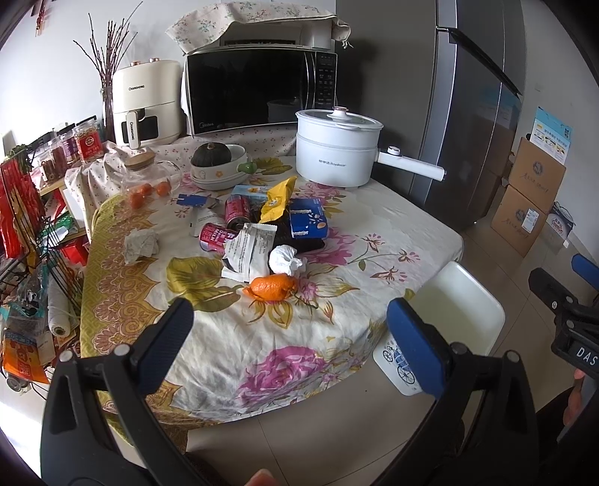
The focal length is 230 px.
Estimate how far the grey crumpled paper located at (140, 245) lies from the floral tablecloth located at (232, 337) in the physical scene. ~234 mm
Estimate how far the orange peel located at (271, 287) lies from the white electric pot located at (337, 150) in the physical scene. ~364 mm
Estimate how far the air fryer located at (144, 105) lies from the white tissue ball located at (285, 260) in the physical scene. ~632 mm
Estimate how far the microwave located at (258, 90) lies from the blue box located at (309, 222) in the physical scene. ~456 mm
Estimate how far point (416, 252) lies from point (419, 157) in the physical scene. ~367 mm
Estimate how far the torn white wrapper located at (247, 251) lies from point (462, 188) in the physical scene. ~826 mm
